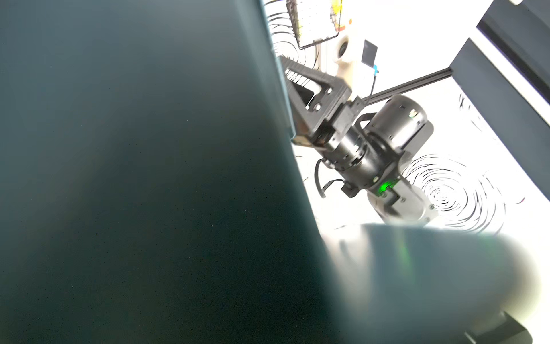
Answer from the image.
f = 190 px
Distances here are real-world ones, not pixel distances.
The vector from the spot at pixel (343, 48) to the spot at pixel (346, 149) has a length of 12 cm.
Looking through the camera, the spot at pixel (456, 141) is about 74 cm away.
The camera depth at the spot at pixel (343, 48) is 25 cm.
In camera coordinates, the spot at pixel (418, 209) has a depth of 25 cm.
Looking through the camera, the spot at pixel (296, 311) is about 7 cm away.
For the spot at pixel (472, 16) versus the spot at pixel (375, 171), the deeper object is the spot at pixel (472, 16).
